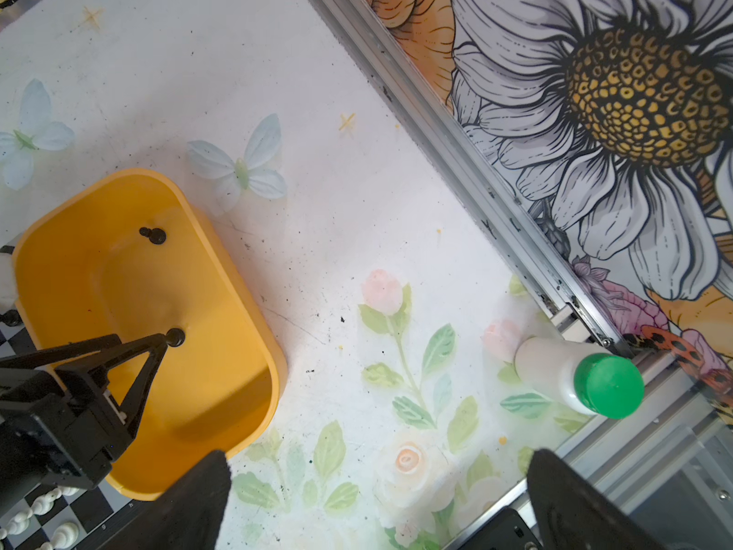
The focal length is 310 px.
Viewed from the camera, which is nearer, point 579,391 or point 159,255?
point 579,391

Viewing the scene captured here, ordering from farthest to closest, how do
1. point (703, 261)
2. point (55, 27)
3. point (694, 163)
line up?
point (55, 27), point (703, 261), point (694, 163)

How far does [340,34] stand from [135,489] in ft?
1.497

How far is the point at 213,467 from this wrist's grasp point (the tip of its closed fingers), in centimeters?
4.5

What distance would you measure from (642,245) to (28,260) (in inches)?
21.10

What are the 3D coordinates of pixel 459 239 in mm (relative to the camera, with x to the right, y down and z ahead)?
(99, -33, 323)

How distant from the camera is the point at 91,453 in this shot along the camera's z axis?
0.189m

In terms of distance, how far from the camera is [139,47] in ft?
1.193

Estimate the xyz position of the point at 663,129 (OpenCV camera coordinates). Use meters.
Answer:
(0.192, -0.088, 0.196)

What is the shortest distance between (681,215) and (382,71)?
31.0 centimetres

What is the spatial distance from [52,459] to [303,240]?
9.16 inches

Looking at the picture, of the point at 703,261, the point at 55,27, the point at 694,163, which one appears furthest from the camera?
the point at 55,27

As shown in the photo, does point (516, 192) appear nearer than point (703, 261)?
No

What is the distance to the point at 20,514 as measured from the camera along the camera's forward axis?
0.974 ft

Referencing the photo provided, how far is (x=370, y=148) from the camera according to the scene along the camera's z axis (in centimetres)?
33.8

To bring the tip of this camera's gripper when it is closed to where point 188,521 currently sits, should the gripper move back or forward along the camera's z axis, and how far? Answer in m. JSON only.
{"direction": "back", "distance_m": 0.022}

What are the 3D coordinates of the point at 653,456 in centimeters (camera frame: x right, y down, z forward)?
(29.0, 17.1, 29.1)

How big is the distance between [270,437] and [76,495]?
0.616 feet

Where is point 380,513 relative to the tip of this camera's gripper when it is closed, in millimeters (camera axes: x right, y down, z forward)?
(11, 168, 206)

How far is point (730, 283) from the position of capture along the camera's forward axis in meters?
0.212

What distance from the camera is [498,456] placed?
298mm

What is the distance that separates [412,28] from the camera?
0.358 m

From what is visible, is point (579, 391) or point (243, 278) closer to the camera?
point (579, 391)

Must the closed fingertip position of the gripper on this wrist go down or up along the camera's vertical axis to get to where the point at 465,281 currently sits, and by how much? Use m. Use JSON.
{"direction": "up", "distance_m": 0.048}

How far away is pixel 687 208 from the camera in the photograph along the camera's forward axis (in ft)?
0.686

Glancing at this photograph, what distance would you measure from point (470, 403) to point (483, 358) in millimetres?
45

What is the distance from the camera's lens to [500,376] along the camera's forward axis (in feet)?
1.004
